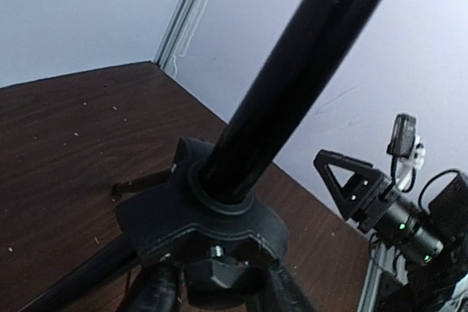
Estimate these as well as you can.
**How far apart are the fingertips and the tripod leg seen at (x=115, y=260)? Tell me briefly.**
Around 40 mm to the tripod leg seen at (x=115, y=260).

